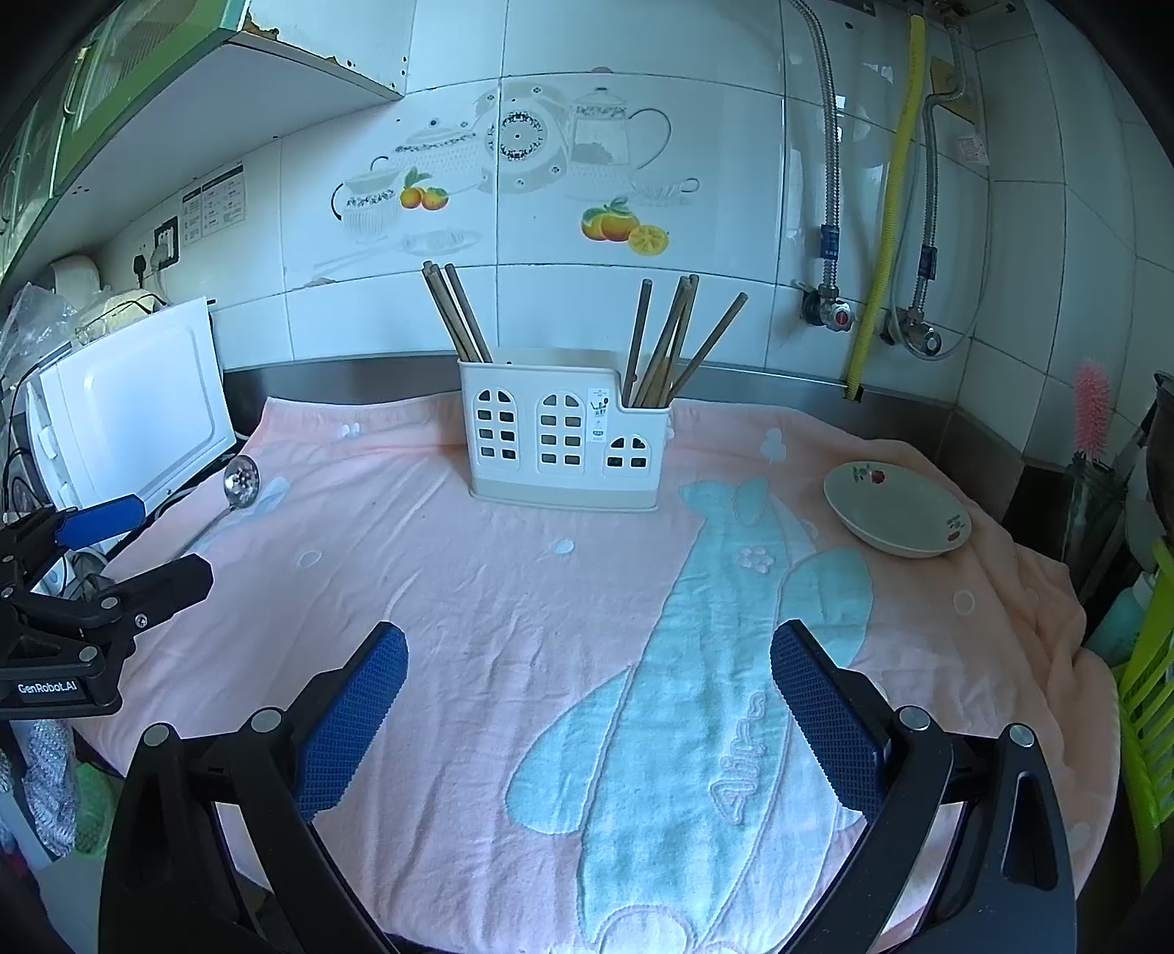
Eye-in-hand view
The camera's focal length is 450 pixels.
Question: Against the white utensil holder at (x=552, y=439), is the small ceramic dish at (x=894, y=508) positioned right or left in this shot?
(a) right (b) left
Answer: a

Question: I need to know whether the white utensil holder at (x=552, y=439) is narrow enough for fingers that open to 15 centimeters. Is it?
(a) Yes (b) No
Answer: b

